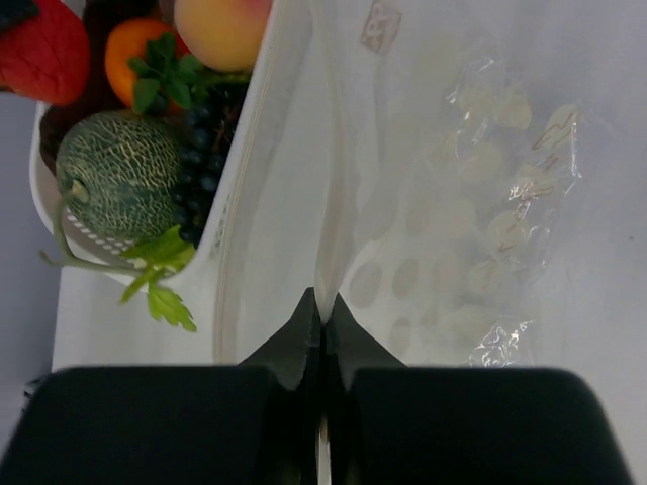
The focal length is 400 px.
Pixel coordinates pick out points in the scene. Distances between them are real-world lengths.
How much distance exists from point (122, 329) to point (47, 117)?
0.842 ft

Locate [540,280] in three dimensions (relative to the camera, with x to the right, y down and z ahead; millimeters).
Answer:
(163, 26, 302)

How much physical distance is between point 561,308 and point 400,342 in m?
0.125

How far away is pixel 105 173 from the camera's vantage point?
1.040 ft

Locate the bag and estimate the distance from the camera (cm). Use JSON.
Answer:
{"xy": [475, 202], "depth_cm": 29.7}

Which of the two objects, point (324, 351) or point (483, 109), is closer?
point (324, 351)

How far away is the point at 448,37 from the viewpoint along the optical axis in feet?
0.946

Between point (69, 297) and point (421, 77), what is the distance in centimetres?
51.6

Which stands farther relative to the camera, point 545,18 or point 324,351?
point 545,18

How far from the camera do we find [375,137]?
0.295m

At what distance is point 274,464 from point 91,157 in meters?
0.343

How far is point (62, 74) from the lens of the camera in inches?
9.29

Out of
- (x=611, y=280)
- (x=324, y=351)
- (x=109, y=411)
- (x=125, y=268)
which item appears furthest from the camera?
(x=125, y=268)

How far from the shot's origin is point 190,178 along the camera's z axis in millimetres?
337

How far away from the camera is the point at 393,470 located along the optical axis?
0.029 metres

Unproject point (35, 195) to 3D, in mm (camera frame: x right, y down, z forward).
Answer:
(-297, -52, 398)

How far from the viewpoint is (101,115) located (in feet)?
1.114

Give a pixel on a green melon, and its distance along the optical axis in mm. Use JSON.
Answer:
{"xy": [116, 172], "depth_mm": 318}

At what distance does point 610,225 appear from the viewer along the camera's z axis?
28.4 centimetres
